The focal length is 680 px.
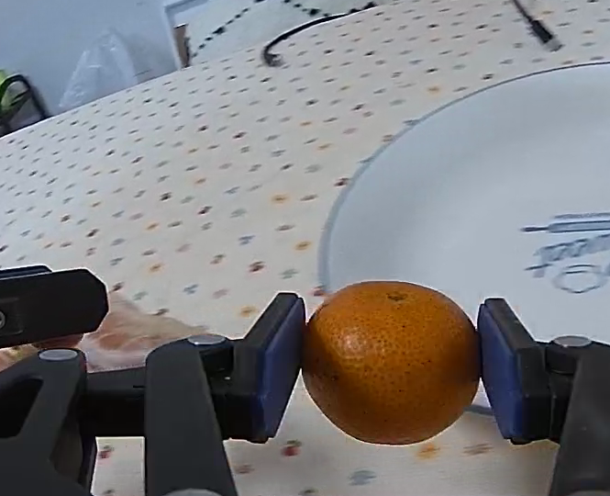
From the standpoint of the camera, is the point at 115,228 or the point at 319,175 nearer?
the point at 319,175

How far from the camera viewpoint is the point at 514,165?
32.1 cm

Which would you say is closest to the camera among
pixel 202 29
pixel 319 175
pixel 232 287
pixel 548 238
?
pixel 548 238

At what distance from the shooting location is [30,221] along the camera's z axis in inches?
19.91

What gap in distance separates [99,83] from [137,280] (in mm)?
1460

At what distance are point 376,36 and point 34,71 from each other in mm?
1733

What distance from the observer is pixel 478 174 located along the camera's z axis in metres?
0.323

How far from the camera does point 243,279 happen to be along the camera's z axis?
1.156 feet

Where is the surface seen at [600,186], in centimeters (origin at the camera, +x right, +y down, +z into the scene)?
(13.5, -2.6, 29.3)

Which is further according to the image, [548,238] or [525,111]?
[525,111]

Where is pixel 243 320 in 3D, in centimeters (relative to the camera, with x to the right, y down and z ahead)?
(-3.0, 3.5, 32.9)

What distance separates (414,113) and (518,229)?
14.7 cm

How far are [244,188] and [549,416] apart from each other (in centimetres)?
34.3

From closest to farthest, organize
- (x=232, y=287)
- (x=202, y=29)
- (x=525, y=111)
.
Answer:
(x=525, y=111) → (x=232, y=287) → (x=202, y=29)

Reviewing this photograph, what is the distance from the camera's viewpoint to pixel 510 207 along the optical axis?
309mm

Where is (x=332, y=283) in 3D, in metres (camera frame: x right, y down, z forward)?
(0.010, 0.014, 0.264)

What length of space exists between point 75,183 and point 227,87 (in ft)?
0.498

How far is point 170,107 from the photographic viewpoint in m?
0.582

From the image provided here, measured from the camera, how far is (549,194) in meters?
0.305

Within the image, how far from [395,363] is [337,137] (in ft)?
1.044

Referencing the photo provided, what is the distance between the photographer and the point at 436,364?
126mm

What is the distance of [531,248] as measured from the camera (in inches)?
11.22

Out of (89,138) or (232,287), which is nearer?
(232,287)
